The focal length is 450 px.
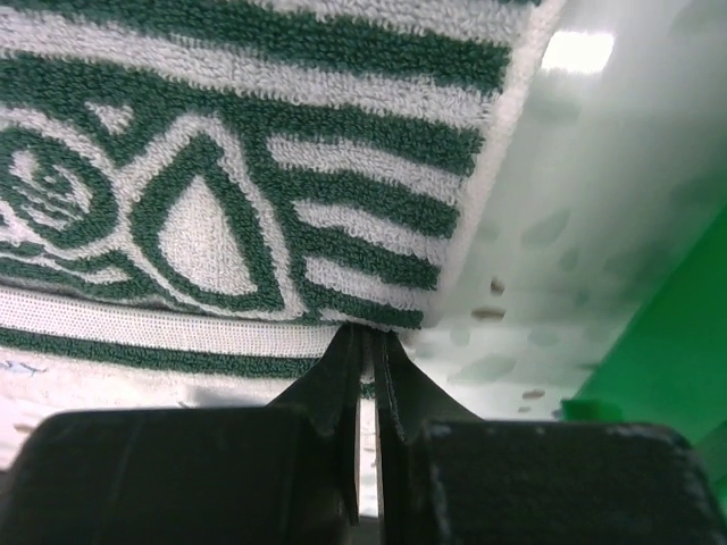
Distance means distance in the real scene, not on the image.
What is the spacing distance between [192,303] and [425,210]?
0.258 feet

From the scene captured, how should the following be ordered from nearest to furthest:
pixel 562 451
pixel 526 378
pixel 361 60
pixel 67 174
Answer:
1. pixel 562 451
2. pixel 361 60
3. pixel 67 174
4. pixel 526 378

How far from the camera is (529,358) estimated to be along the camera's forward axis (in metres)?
0.16

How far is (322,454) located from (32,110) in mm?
101

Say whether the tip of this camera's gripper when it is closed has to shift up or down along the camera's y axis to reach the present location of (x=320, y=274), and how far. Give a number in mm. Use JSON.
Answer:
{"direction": "up", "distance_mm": 19}

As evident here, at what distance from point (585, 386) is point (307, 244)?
117 millimetres

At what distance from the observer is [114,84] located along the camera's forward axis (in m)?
0.09

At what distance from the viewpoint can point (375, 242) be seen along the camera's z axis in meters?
0.11

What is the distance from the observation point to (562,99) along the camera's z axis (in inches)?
3.60

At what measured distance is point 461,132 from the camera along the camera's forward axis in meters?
0.09

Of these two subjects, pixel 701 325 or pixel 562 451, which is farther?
pixel 701 325

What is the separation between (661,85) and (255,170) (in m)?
0.09

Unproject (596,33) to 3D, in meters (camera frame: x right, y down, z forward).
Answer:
(0.042, -0.046, 0.082)

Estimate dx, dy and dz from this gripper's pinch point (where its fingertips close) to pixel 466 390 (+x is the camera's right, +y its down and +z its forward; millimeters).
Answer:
(39, 26, 28)

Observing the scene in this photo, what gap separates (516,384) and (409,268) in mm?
83

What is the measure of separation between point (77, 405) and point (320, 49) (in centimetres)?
21.5

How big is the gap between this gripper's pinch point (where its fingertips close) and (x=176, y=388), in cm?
8.8

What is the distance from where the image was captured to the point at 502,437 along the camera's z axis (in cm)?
3.2

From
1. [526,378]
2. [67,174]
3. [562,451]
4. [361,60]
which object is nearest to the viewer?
[562,451]

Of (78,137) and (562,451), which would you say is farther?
(78,137)

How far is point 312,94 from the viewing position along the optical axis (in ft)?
0.29

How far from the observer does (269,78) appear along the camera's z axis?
8.7cm

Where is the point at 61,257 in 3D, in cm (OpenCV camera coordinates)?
(-8.7, -0.6, 12.3)

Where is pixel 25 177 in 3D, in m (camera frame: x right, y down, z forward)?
(-0.084, -0.025, 0.107)

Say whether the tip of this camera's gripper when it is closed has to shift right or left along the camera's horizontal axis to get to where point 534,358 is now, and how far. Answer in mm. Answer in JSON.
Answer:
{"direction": "right", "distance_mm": 59}

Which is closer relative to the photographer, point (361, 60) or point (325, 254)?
point (361, 60)

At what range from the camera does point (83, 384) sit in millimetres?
196
